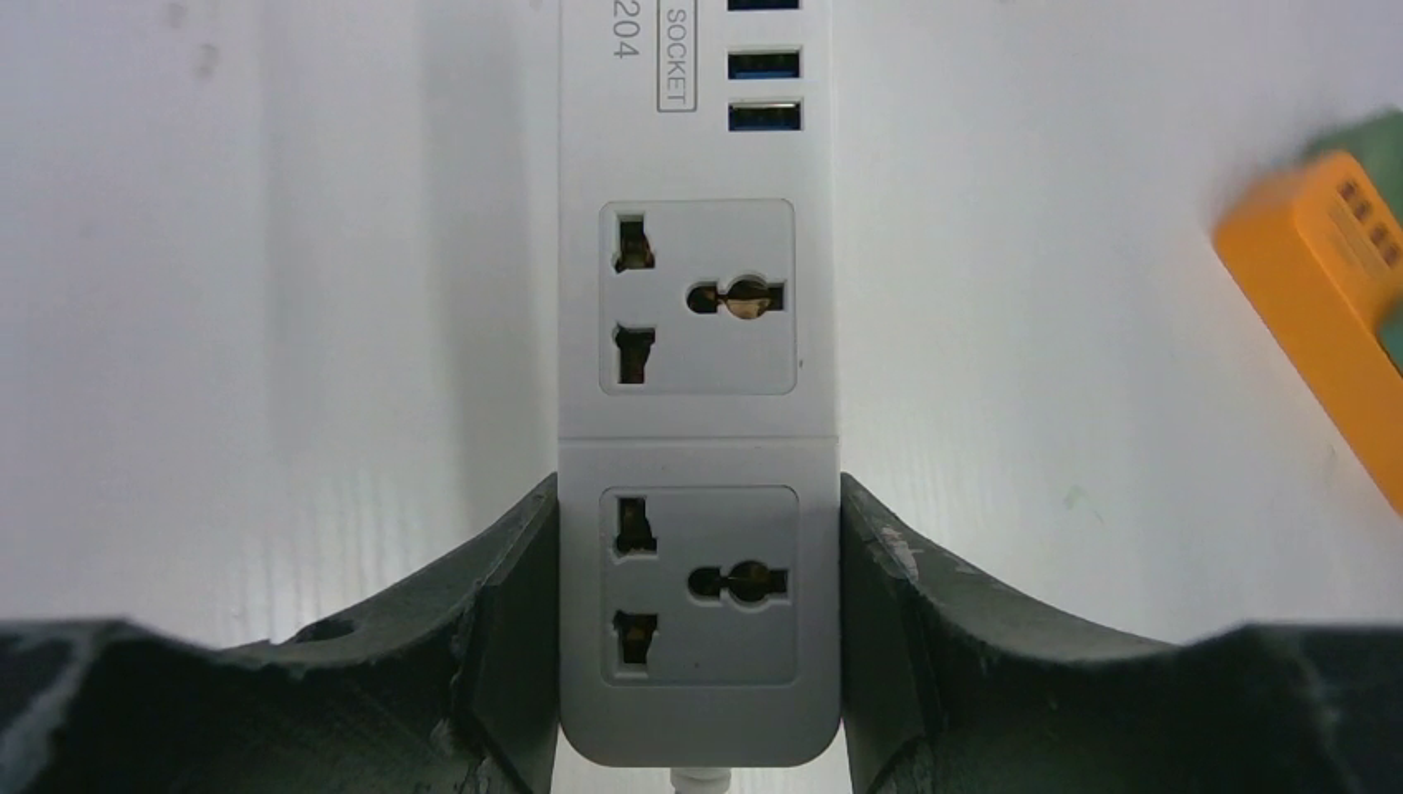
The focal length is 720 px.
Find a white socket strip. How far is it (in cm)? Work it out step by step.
Location: (699, 389)
Opposite edges: (560, 382), (834, 382)
Size in the image = 834 - 560 = 274 px
Physical size ~ 4.6 cm
Distance from the camera = focal length * physical size / size in the image = 720 * 4.6 / 274 = 12.1 cm
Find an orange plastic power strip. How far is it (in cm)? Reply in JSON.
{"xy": [1307, 240], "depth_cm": 26.2}
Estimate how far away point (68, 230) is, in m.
0.169
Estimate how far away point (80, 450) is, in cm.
16.4
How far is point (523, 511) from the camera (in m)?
0.119
